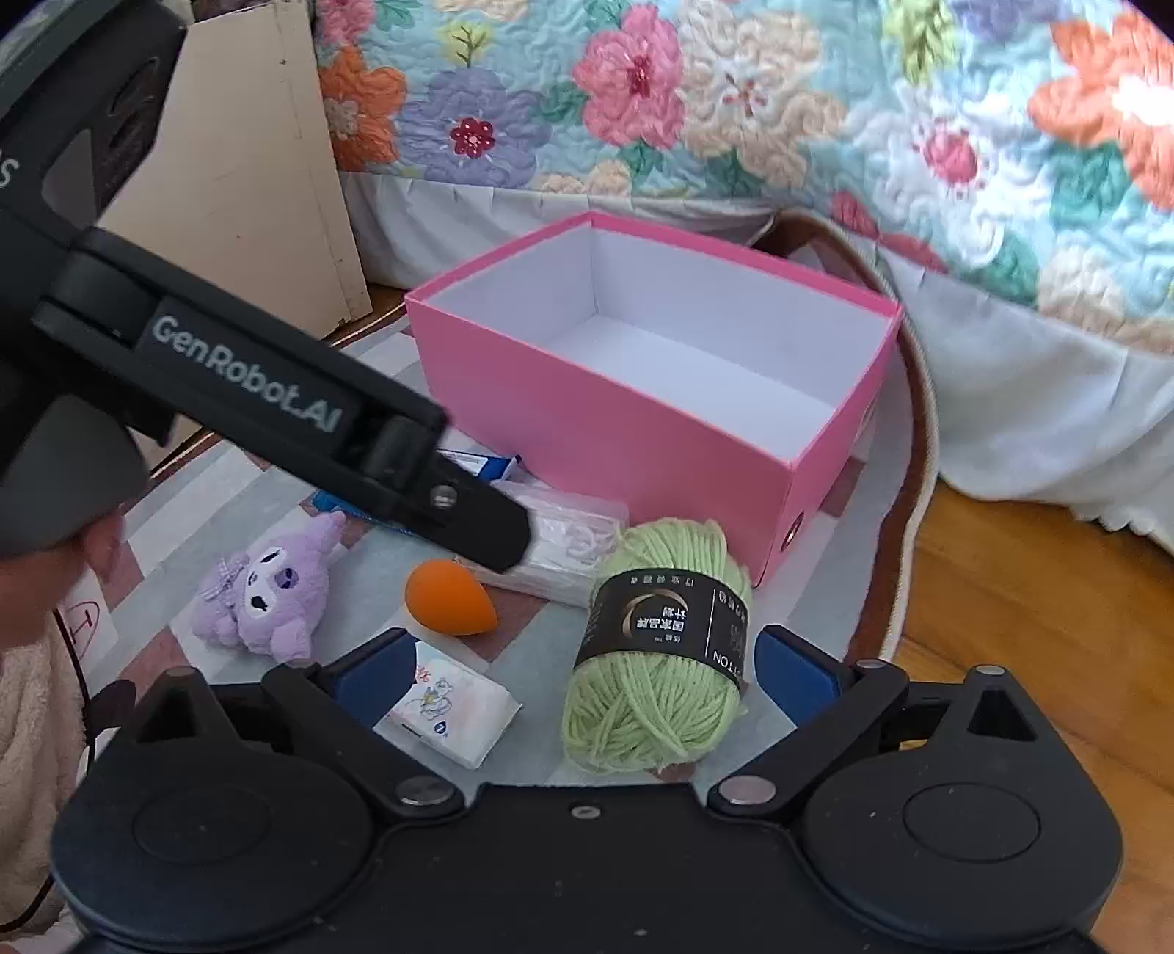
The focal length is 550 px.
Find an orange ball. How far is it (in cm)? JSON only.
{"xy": [446, 597], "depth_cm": 27.8}
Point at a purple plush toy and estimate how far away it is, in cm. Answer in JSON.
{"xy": [266, 601], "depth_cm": 26.8}
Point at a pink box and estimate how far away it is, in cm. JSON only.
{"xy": [658, 369], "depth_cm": 44.4}
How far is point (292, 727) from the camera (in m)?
0.072
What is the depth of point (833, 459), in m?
0.293
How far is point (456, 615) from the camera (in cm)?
27.8
